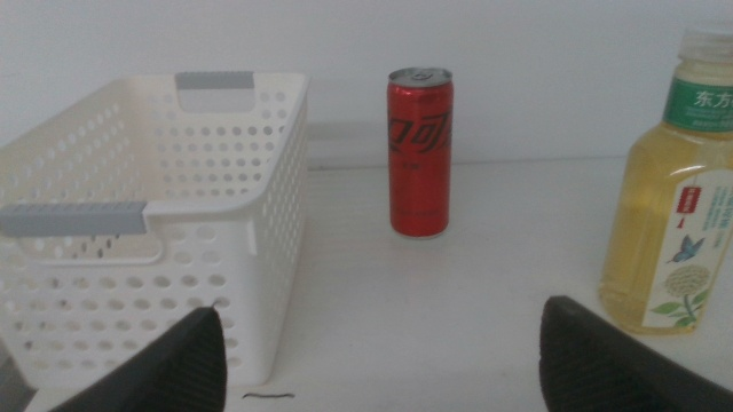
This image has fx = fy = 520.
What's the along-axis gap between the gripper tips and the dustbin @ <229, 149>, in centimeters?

38.1 centimeters

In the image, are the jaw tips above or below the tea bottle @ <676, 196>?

Below

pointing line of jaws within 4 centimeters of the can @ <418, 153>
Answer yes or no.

No

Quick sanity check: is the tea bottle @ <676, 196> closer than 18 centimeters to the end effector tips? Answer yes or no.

No

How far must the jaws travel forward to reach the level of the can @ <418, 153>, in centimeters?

32.4 centimeters

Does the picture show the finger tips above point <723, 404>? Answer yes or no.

Yes

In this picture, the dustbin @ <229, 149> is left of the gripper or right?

Left

